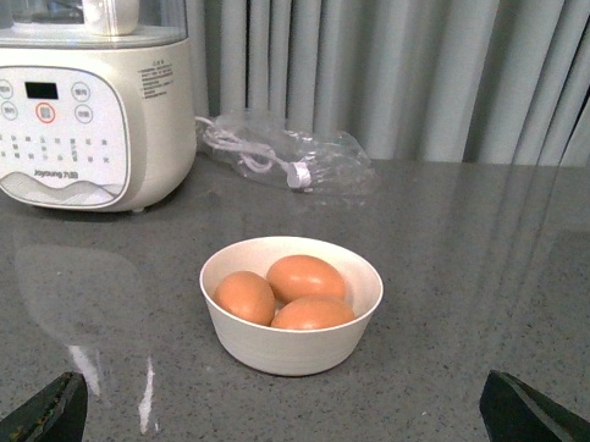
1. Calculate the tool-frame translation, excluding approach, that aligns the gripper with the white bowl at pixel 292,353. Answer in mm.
25 mm right / 112 mm down.
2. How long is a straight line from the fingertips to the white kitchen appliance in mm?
399 mm.
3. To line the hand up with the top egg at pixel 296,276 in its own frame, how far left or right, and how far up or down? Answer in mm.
33 mm right / 100 mm down.
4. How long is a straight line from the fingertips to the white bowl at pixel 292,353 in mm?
188 mm.
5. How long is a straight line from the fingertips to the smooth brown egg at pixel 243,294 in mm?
212 mm.
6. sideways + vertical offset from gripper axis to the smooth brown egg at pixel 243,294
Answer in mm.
3 mm left / 96 mm down.
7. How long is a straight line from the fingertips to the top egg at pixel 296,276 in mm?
242 mm.
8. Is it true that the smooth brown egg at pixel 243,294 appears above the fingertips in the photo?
Yes.
